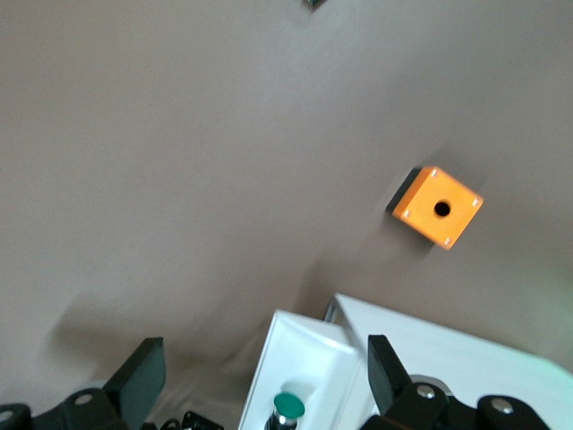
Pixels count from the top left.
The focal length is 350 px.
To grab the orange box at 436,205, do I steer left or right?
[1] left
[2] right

2

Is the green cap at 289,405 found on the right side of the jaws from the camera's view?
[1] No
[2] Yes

2

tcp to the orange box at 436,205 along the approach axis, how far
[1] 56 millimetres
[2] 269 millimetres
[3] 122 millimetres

2

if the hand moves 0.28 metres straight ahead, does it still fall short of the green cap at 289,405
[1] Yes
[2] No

2

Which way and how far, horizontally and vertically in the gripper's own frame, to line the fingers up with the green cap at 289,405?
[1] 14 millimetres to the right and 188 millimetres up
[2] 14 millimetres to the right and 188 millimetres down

2

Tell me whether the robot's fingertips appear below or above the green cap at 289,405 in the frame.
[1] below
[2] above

2

